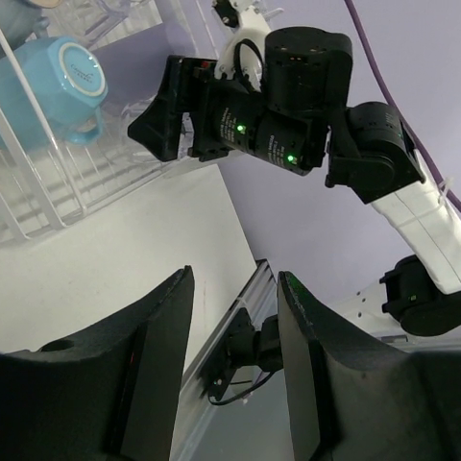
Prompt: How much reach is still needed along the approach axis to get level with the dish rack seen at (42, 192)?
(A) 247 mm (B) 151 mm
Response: (B) 151 mm

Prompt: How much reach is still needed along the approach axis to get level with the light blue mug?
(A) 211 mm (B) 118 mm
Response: (A) 211 mm

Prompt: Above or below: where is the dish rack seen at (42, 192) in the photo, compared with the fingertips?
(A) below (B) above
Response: (B) above

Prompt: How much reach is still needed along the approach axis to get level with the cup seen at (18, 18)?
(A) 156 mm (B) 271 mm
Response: (B) 271 mm

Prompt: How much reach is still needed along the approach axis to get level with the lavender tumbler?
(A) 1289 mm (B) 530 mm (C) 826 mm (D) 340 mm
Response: (D) 340 mm

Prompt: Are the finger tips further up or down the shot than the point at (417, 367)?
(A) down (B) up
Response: (B) up

